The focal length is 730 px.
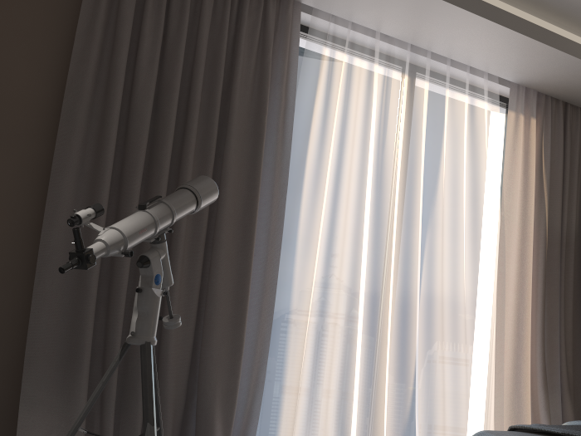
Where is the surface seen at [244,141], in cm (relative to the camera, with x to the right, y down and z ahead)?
(-21, -36, 357)

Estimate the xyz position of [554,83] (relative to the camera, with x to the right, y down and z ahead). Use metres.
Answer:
(1.63, -0.84, 4.34)

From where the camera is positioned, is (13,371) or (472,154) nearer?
(13,371)

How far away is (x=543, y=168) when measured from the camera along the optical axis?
14.6 ft

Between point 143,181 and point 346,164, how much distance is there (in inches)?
41.3

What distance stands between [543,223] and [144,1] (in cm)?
259

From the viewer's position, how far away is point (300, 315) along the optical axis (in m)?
3.65

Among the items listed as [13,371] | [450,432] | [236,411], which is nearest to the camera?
[13,371]

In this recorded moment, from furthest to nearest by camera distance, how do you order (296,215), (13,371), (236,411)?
(296,215) → (236,411) → (13,371)

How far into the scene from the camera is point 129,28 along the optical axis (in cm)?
337

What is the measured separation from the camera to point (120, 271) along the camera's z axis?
3215mm

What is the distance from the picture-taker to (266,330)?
11.5 feet

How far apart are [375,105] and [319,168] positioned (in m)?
0.50

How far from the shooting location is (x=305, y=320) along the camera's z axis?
12.0ft

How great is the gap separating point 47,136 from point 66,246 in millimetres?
486

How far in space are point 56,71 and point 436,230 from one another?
6.83ft

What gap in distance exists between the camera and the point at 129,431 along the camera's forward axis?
314 cm

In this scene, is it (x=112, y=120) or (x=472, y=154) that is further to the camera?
(x=472, y=154)

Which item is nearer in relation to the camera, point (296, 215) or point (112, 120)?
point (112, 120)

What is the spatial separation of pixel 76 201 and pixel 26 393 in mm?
791

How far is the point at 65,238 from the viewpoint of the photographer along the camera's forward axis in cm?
321

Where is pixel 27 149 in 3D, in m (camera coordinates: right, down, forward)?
(-1.08, -0.29, 3.28)

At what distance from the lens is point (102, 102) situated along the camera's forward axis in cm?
335
